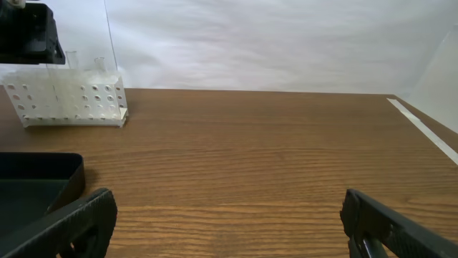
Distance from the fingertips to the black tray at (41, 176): 34.0 cm.
